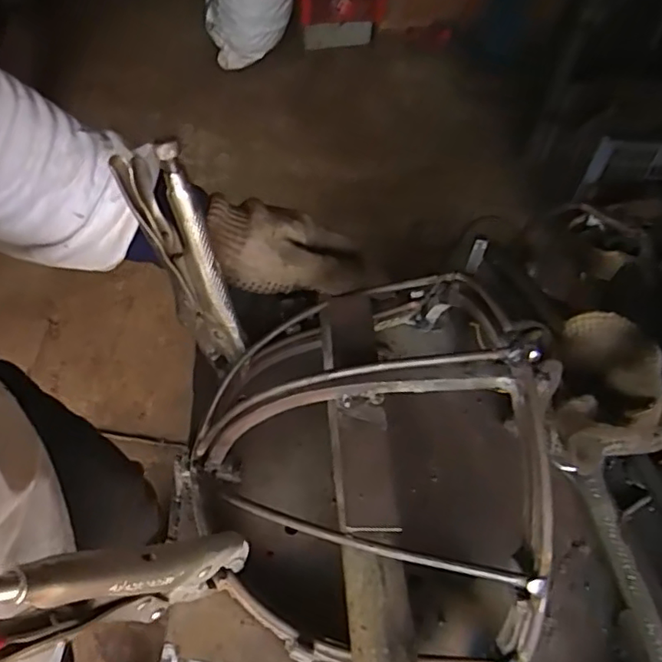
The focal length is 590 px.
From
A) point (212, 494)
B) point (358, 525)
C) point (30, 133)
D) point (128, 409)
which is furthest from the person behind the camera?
point (128, 409)

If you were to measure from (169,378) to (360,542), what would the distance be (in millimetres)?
1242

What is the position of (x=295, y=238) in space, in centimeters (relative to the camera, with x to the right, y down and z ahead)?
(-2.5, -6.6, 41.7)

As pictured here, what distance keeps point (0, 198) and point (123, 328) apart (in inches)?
48.58

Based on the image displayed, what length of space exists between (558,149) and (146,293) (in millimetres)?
1295

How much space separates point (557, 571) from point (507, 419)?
0.100 m

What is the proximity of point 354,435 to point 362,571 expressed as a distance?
7.1cm

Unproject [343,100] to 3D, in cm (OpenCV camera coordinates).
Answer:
(4.4, -85.4, 216.8)

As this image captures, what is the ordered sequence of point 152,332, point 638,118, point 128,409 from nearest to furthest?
point 128,409 < point 152,332 < point 638,118

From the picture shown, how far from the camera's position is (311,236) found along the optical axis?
1.417 ft

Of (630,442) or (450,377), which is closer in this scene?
(450,377)

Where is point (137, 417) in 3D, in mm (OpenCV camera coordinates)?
(-417, 186, 1261)

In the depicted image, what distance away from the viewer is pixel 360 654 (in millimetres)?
294

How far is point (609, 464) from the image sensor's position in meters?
0.425

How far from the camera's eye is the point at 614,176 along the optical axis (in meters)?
1.578

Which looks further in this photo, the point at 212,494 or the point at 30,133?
the point at 212,494

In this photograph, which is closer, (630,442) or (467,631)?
(467,631)

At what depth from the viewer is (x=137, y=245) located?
16.01 inches

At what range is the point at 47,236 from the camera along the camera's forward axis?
36.2 centimetres

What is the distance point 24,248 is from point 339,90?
6.483 feet

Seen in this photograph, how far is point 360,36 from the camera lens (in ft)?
6.627

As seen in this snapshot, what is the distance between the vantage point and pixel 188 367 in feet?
4.807

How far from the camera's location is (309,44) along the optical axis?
204.2 cm
